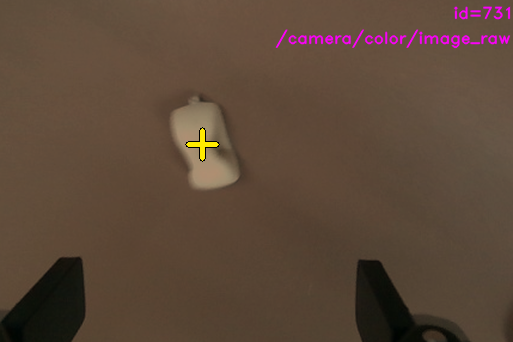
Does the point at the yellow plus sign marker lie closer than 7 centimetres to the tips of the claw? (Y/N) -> N.
